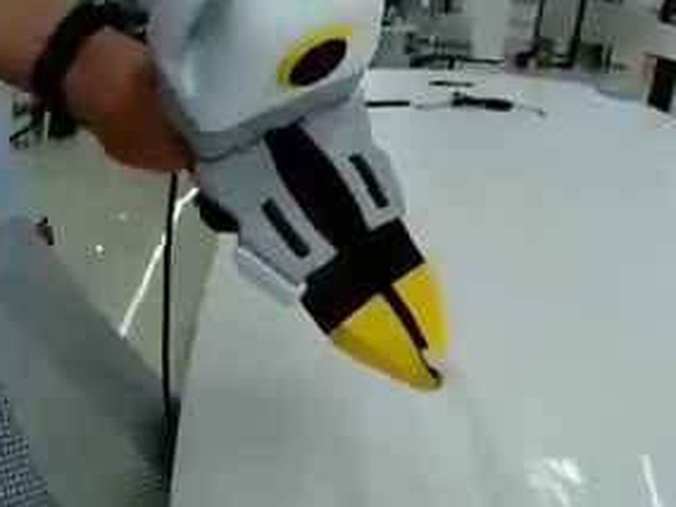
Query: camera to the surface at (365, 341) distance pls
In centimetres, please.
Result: Roughly 19.5 cm.
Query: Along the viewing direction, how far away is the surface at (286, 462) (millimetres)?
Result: Roughly 271 mm.
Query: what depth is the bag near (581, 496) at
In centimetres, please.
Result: Roughly 22.8 cm.
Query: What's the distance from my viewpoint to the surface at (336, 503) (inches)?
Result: Roughly 9.6 in.
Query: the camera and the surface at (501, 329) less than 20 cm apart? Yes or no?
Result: No.
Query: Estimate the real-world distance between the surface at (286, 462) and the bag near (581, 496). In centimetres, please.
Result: Roughly 17.0 cm.
